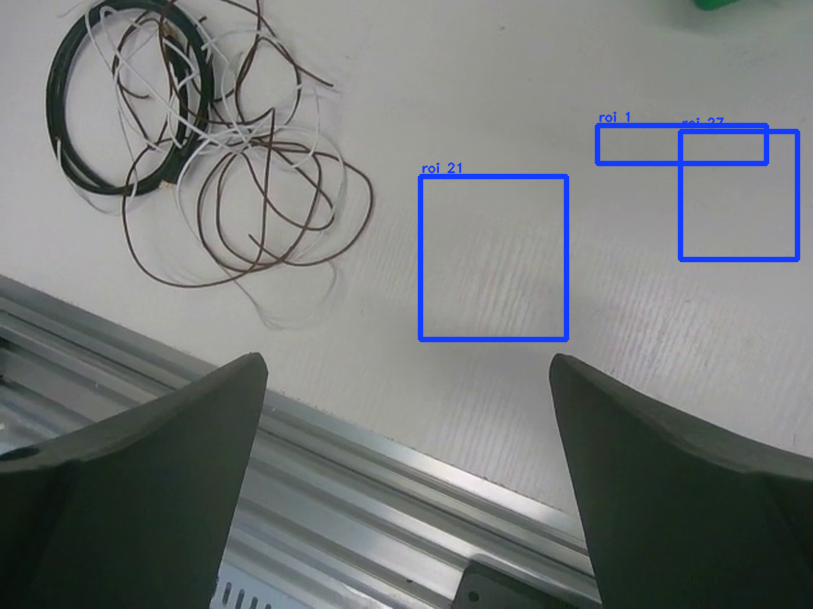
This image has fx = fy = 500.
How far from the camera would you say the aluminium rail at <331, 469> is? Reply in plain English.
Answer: Along the camera's viewing axis, the aluminium rail at <331, 469> is 33 cm out.
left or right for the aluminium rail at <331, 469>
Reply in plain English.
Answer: The side of the gripper that the aluminium rail at <331, 469> is on is the left.
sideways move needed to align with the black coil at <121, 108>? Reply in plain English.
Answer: The lateral offset of the black coil at <121, 108> from the gripper fingertips is 21 cm left.
